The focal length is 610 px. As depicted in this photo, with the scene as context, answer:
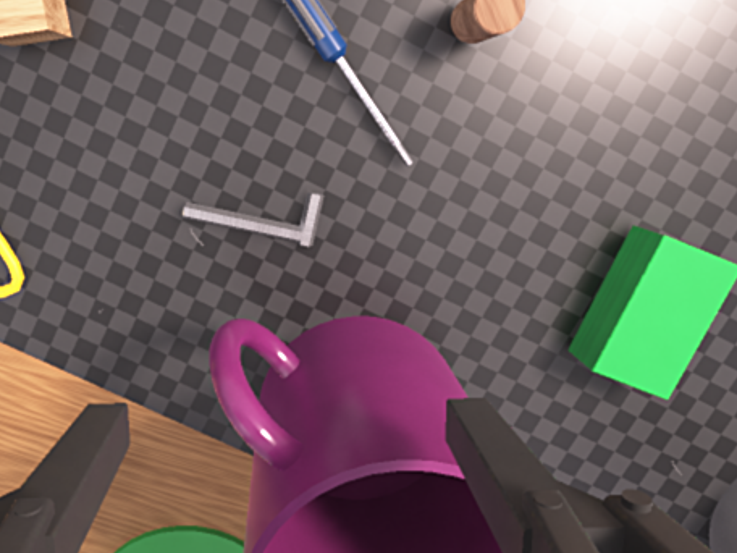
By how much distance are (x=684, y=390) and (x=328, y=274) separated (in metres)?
0.170

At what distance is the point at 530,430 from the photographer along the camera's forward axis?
0.297 meters

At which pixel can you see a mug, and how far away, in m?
[374,536], 0.268 m

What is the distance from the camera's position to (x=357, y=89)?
23.9 centimetres

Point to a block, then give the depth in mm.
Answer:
[18, 2], 198 mm

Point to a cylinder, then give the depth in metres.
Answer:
(488, 12), 0.215 metres

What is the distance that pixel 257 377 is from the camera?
0.273m

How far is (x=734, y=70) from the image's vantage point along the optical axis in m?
0.264

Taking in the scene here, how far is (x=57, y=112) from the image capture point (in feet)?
0.761

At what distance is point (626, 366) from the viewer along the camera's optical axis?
10.52 inches

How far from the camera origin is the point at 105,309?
0.841 feet

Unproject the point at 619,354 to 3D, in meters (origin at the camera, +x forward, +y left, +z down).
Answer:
(0.266, -0.100, 0.031)

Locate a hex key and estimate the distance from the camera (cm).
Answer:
[262, 225], 24.9 cm

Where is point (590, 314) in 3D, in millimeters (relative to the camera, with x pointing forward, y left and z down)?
(281, -94, 16)

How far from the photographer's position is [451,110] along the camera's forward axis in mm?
253

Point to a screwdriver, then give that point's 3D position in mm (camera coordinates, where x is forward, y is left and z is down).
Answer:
(311, 16), at (226, 22, -99)
